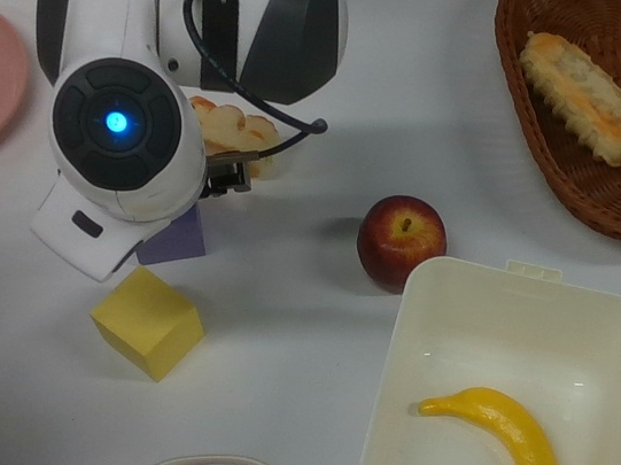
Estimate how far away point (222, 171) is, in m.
0.812
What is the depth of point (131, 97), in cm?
55.9
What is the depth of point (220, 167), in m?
0.812
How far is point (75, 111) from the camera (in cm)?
55.6
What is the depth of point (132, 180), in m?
0.571
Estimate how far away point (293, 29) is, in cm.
60.5
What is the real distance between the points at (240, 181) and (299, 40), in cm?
22.5
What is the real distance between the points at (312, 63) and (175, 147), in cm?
10.7
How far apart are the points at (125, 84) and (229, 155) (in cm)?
25.4
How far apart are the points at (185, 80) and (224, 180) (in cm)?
19.6
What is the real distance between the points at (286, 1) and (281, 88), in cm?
5.5
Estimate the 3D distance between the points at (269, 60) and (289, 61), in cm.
1.2
